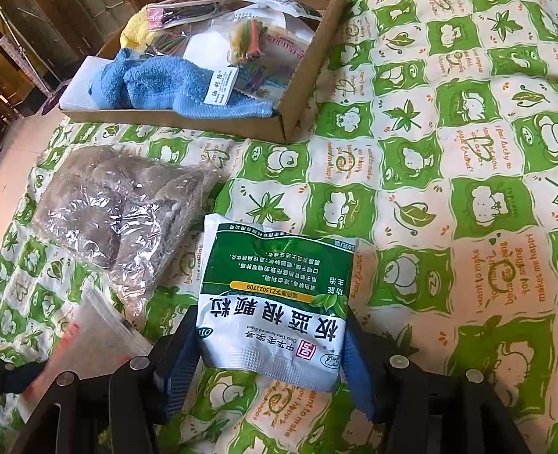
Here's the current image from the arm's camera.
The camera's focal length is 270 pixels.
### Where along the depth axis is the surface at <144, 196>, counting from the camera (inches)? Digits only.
6.5

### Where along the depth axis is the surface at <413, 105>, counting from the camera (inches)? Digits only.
6.2

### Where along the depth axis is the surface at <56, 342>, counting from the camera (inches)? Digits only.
5.9

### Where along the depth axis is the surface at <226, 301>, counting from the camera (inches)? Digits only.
3.8

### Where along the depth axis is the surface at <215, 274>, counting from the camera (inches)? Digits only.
4.1

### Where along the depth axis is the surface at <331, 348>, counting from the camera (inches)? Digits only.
3.6

